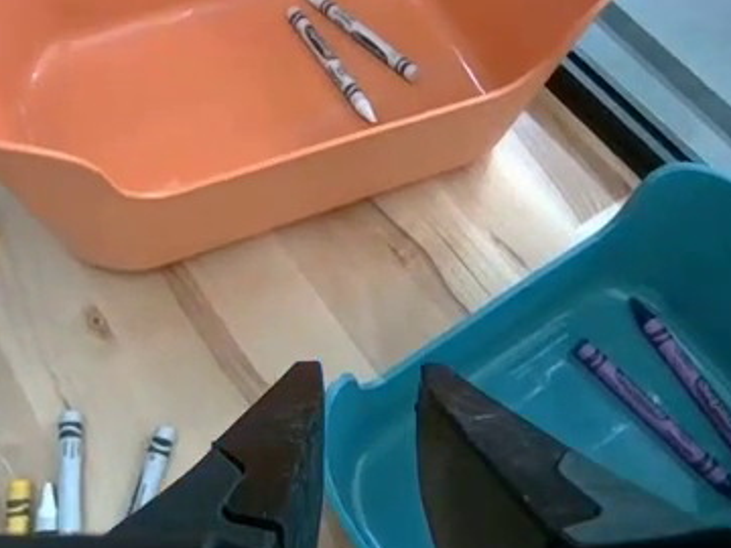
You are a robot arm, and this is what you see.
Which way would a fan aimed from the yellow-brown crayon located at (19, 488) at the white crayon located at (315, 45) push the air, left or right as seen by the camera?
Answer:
right
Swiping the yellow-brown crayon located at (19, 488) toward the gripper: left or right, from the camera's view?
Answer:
right
